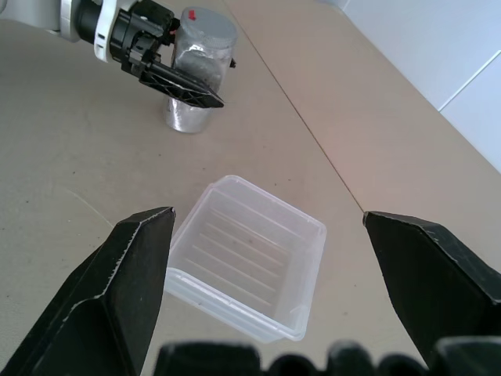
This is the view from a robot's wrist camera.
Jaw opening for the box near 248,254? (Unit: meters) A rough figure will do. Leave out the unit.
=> 0.11
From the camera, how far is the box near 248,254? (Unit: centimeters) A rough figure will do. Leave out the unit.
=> 28
